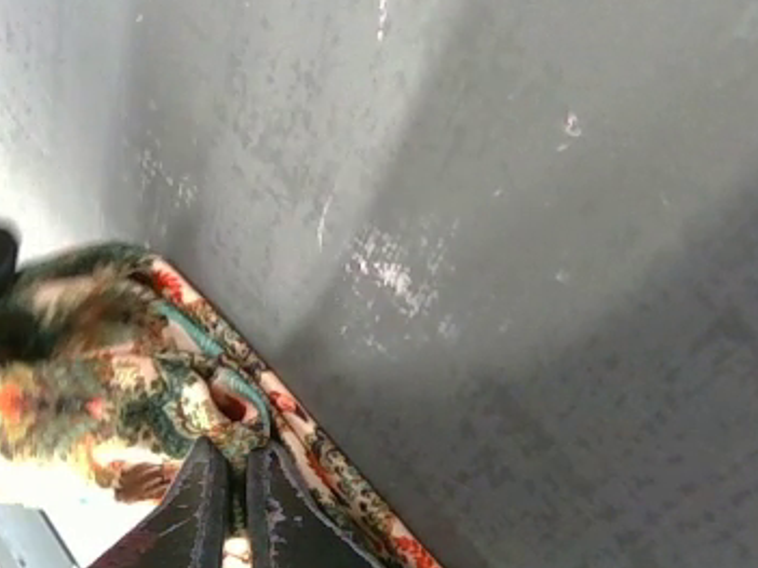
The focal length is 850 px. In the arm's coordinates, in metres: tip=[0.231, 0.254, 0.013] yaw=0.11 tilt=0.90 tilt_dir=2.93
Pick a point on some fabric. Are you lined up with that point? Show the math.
Fabric: at (89, 376)
Spot straight below the gripper: (268, 440)
Error right in the image ≈ -0.018 m
Error up in the image ≈ 0.015 m
Image right, in the arm's axes = (cos(yaw), sin(yaw)) = (cos(0.11), sin(0.11)) = (0.994, 0.110)
Image up, in the arm's axes = (-sin(yaw), cos(yaw)) = (-0.110, 0.994)
Move = error right · image right + error up · image up = -0.018 · (0.994, 0.110) + 0.015 · (-0.110, 0.994) = (-0.020, 0.013) m
New position = tip + move = (0.231, 0.254) + (-0.020, 0.013) = (0.211, 0.267) m
Distance to move = √((-0.020)² + 0.013²) = 0.024 m
Lined up (within 0.02 m)? 0.024 ≥ 0.02, so no
